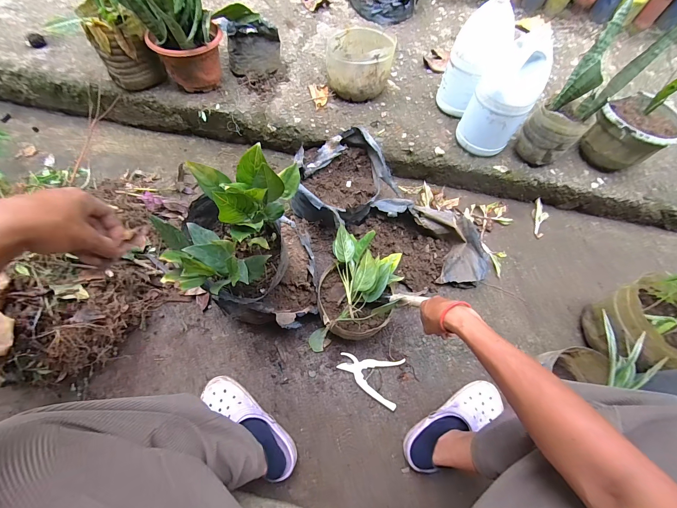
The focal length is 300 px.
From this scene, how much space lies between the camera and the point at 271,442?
0.594 meters

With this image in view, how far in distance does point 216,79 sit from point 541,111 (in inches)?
36.40

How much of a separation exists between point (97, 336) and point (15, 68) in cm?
90.4

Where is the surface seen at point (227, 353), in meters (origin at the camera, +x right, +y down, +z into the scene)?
(-0.271, 0.241, 0.727)

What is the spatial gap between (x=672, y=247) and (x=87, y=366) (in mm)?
1659

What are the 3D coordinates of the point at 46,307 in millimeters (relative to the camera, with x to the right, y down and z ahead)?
(-588, 107, 600)

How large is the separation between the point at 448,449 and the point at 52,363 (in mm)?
807

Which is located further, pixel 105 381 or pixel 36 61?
pixel 36 61

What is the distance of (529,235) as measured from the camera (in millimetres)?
933

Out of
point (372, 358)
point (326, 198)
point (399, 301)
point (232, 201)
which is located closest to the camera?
point (232, 201)

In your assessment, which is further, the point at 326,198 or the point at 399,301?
the point at 326,198

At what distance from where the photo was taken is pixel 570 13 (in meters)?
1.262

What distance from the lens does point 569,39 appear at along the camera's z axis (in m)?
1.212

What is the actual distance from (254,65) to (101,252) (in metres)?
0.855

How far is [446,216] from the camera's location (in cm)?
80.2

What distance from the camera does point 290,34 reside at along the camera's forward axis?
111.0 cm

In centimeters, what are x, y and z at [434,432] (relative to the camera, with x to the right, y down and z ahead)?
(20.4, 37.7, 63.1)

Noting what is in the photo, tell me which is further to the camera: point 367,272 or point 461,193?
point 461,193

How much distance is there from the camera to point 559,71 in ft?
3.689

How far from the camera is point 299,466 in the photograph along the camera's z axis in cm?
63.4

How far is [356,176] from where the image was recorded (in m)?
0.869

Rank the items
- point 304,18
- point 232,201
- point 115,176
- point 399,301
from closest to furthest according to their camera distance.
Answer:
point 232,201 → point 399,301 → point 115,176 → point 304,18

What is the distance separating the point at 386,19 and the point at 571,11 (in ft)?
2.627
